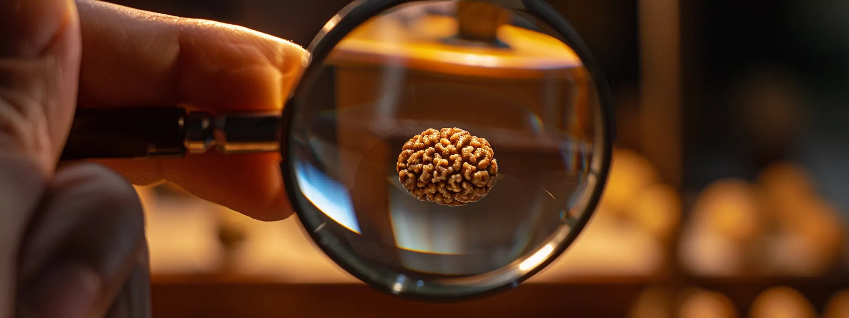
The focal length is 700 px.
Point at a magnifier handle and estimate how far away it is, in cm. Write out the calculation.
Position in the image: (167, 133)
Edges: (69, 135), (277, 131)
Size in pixels = sqrt((277 - 69)^2 + (135 - 131)^2) = 208 px
Physical size: about 3.5 cm
Distance = focal length * physical size / size in pixels = 700 * 3.5 / 208 = 11.8 cm
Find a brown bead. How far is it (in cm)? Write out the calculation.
Position in the image: (447, 166)
Edges: (397, 163), (498, 171)
Size in pixels = sqrt((498 - 397)^2 + (171 - 163)^2) = 101 px
Physical size: about 1.7 cm
Distance = focal length * physical size / size in pixels = 700 * 1.7 / 101 = 11.8 cm
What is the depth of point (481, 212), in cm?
12.4
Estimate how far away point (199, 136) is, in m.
0.116
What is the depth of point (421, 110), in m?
0.120
